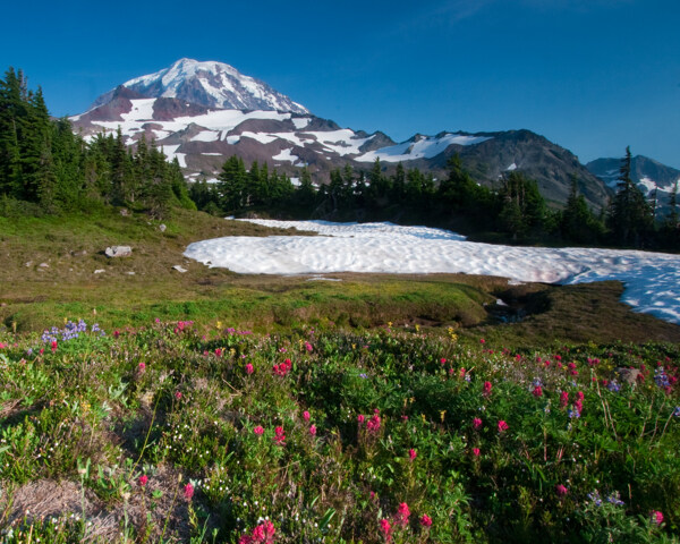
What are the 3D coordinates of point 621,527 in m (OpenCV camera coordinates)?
(2.05, 1.86, 2.55)

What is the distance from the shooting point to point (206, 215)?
5853 cm

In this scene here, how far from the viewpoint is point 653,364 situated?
973cm

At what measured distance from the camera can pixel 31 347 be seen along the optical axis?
5.58 metres

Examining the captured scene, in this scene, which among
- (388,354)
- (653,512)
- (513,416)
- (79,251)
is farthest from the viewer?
(79,251)

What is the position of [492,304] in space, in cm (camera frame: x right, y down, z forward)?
(968, 205, 2223)

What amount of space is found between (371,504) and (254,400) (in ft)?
6.06

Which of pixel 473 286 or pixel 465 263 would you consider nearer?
pixel 473 286

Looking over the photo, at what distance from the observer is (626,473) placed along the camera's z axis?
3332 millimetres

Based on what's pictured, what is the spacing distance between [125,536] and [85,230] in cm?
4542

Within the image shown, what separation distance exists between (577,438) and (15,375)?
243 inches

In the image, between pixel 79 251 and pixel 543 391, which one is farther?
pixel 79 251

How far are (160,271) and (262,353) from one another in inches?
1055

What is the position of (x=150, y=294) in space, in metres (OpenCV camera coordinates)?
(-11.30, 1.32, 20.86)

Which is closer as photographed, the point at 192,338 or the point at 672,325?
the point at 192,338

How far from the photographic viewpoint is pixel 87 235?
3631cm

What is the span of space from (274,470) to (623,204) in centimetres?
7345

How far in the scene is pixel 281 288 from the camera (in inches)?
891

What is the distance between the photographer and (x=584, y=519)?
2.92 metres

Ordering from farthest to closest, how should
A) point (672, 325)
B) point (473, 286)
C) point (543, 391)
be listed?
1. point (473, 286)
2. point (672, 325)
3. point (543, 391)

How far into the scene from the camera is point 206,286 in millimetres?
24188

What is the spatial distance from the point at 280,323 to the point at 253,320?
1281 mm

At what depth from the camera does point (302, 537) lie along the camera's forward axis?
8.21 ft
